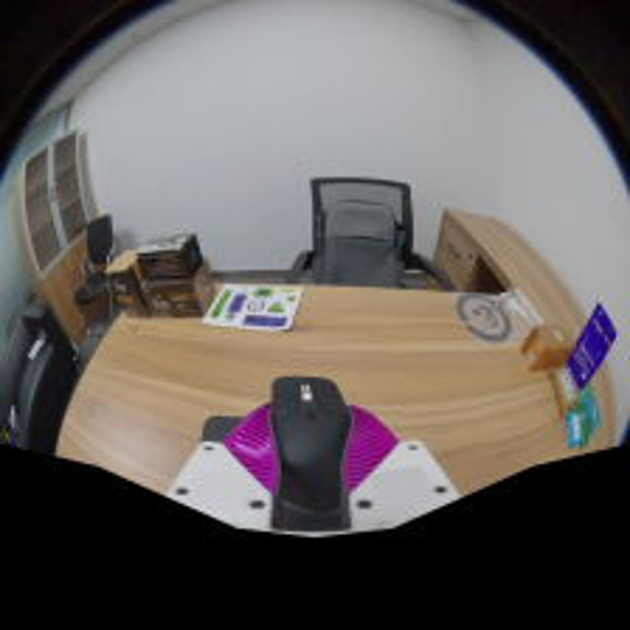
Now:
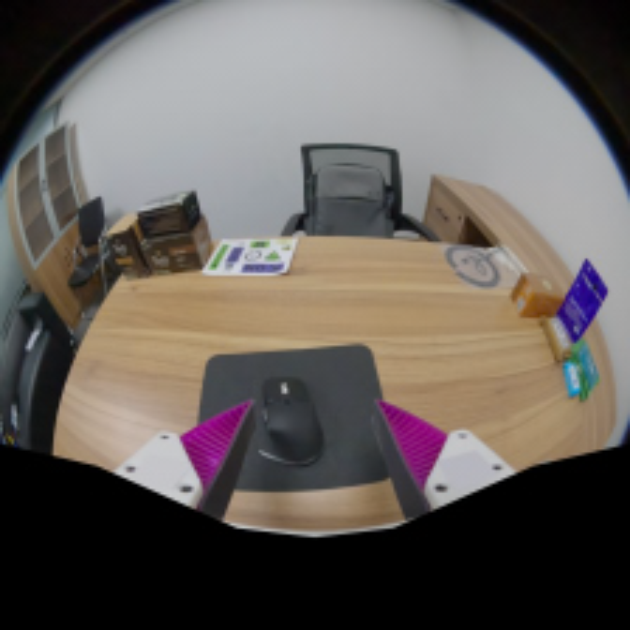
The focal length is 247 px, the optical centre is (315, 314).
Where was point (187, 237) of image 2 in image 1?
[187, 285]
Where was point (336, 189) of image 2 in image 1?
[345, 228]
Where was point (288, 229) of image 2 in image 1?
[296, 267]
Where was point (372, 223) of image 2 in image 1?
[382, 264]
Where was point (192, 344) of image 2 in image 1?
[190, 401]
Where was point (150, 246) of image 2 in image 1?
[150, 289]
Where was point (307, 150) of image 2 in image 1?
[317, 184]
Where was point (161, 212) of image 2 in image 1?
[161, 256]
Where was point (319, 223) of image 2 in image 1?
[327, 264]
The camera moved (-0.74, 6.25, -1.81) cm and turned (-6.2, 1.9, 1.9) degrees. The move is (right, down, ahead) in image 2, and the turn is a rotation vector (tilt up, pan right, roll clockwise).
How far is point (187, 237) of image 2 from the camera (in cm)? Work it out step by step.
In image 1: (187, 285)
Lens distortion: too large to triangulate
Depth ≈ 44.9 cm
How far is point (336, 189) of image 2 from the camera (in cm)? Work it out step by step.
In image 1: (345, 228)
Lens distortion: too large to triangulate
Depth ≈ 84.2 cm
